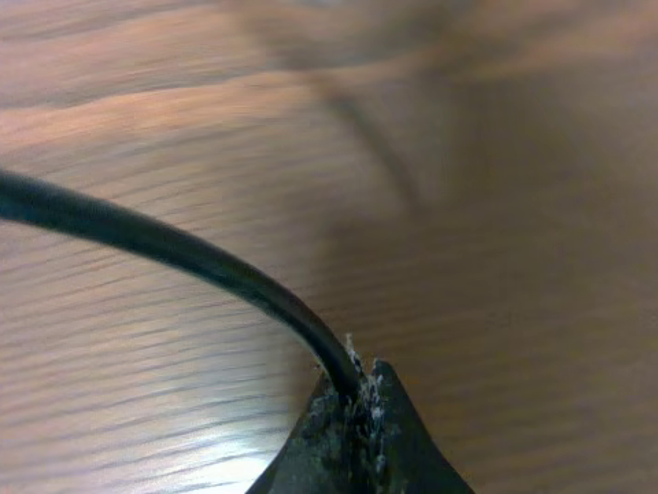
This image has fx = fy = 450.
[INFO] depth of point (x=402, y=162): 13.5 centimeters
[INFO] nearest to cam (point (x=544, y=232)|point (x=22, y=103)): point (x=544, y=232)
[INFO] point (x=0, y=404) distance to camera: 13.6 centimeters
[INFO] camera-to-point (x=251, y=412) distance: 12.8 centimeters
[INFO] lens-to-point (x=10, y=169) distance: 14.7 centimeters
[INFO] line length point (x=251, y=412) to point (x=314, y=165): 7.5 centimeters
